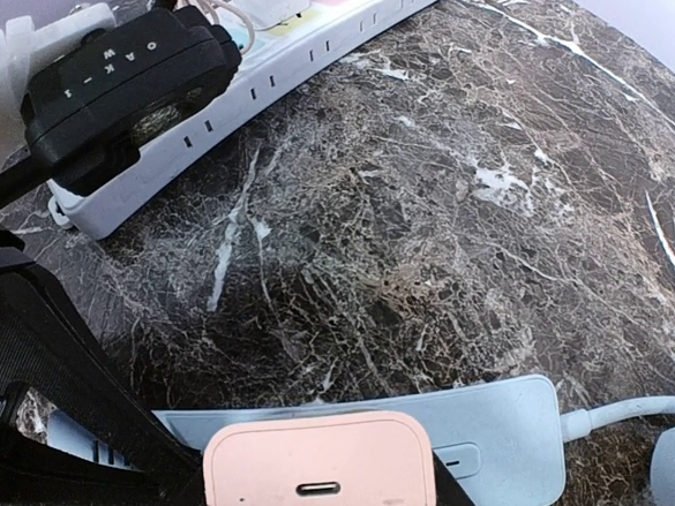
**What's the distance between point (578, 452) and point (560, 63), in millimeters?**
235 mm

**Need the farther of point (564, 262) and point (578, 452) from the camera.**
point (564, 262)

**Depth check: is point (508, 159) in front of point (560, 63) from the camera's point of view? True or false?**
true

